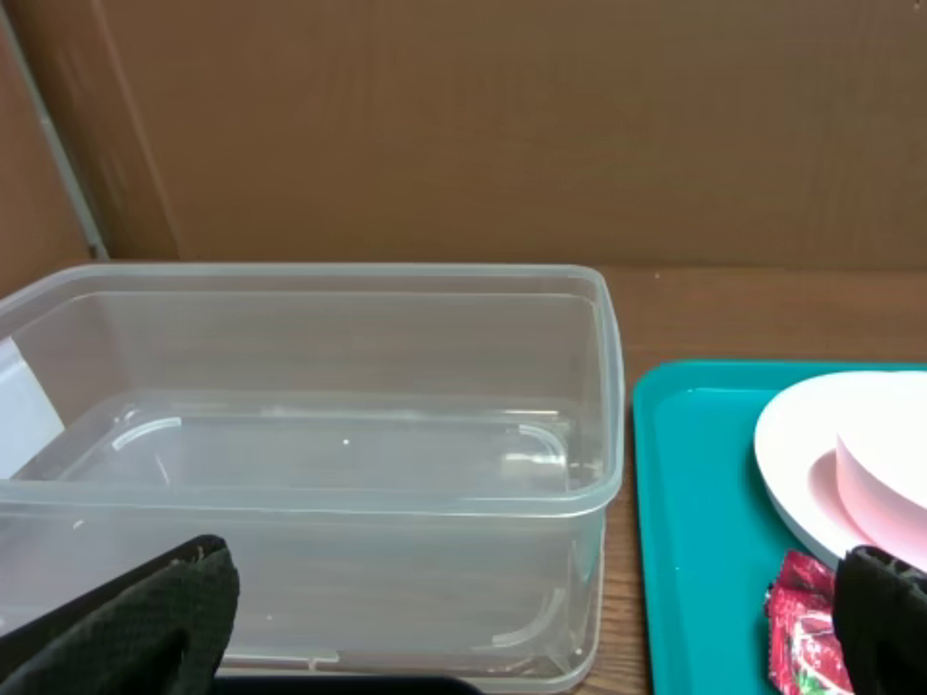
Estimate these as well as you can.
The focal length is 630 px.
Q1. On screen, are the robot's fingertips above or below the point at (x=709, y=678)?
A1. Above.

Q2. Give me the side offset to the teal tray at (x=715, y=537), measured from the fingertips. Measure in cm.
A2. 8.8 centimetres right.

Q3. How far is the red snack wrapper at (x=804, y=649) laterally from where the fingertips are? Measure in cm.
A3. 10.5 centimetres right.

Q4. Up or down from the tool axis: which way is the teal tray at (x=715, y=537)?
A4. Down.

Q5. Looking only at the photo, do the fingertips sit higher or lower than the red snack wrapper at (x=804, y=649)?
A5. Higher.

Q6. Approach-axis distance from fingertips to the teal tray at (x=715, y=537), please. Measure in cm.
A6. 16.9 centimetres.

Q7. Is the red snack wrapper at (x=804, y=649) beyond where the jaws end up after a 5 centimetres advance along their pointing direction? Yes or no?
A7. Yes.

